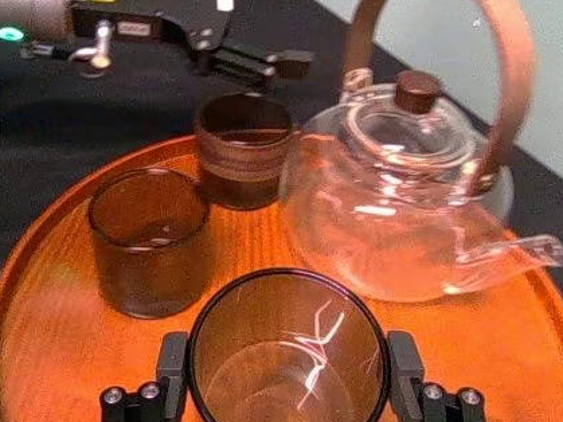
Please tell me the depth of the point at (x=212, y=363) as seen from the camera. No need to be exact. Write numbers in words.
Eight inches.
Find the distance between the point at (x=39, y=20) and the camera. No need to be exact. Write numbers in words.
Twelve inches.
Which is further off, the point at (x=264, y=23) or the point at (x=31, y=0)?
The point at (x=264, y=23).
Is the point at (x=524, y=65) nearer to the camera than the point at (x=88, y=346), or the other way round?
The point at (x=524, y=65).
